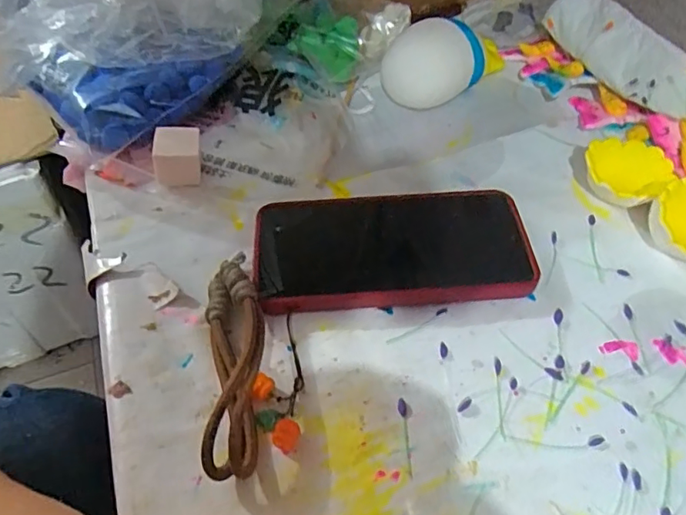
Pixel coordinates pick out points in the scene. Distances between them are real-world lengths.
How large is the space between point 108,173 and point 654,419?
37.7 cm

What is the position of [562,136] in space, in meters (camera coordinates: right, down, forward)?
(0.169, -0.093, 0.416)

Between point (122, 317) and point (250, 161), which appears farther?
point (250, 161)

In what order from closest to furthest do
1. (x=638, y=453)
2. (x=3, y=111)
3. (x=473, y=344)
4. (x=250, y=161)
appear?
(x=638, y=453)
(x=473, y=344)
(x=250, y=161)
(x=3, y=111)

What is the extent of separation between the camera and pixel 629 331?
301 mm

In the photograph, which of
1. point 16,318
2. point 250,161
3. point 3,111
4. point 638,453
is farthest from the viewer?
point 16,318

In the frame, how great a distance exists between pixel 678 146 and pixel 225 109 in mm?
341

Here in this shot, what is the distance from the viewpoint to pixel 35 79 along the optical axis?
42.4 cm

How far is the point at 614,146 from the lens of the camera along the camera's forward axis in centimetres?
37.0

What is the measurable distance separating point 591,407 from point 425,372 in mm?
84

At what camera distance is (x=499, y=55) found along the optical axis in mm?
480

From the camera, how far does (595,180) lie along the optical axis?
353 millimetres

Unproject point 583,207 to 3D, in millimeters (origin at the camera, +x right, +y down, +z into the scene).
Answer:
(163, -34, 368)

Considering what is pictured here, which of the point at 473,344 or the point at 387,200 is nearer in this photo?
the point at 473,344

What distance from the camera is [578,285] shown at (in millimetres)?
322

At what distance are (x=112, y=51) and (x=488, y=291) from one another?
0.996 feet

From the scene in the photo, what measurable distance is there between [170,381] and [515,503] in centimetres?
18.0

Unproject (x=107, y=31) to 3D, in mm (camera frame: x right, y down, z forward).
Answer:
(-160, -153, 369)

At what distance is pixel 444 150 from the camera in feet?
1.35

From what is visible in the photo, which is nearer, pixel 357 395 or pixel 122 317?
pixel 357 395

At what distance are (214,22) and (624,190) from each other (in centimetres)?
30.7

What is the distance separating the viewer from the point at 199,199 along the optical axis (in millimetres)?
384

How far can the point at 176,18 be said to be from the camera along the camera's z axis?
38.2 cm
